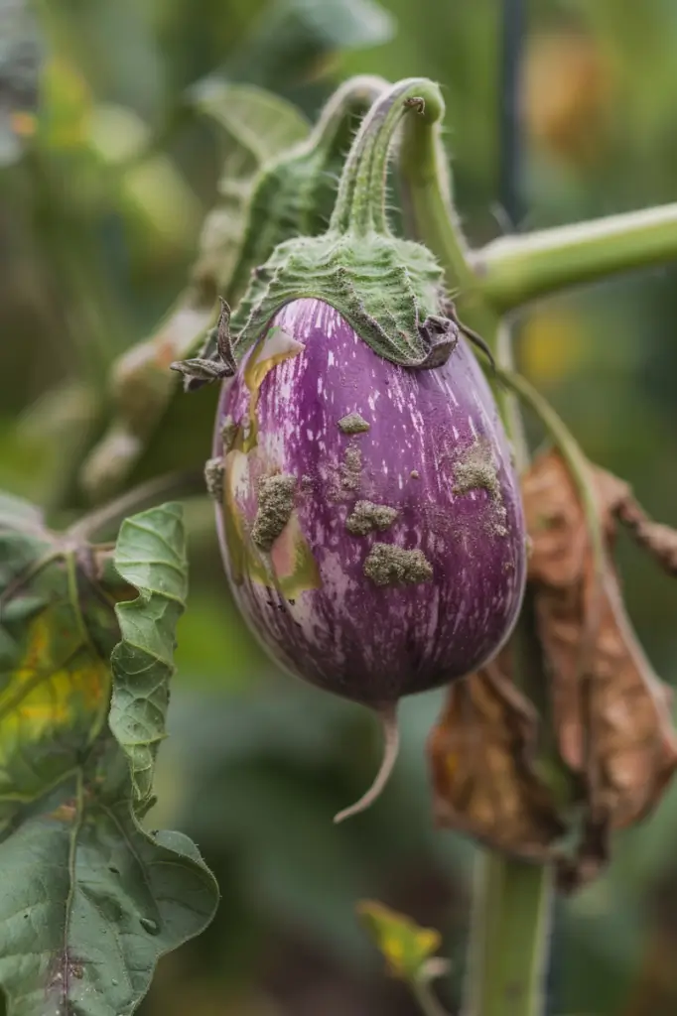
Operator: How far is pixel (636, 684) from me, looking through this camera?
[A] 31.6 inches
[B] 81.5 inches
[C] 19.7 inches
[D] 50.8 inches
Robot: [C] 19.7 inches
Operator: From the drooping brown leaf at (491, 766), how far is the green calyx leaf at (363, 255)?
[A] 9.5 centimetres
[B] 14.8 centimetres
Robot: [B] 14.8 centimetres
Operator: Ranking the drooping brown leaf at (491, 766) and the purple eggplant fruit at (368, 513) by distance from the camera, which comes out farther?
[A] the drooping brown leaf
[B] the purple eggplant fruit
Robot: [A] the drooping brown leaf
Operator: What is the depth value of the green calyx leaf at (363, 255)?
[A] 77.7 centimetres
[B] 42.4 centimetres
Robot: [B] 42.4 centimetres
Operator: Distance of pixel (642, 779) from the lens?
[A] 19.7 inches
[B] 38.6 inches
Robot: [A] 19.7 inches
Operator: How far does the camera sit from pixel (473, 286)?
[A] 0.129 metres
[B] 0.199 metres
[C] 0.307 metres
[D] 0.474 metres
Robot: [D] 0.474 metres
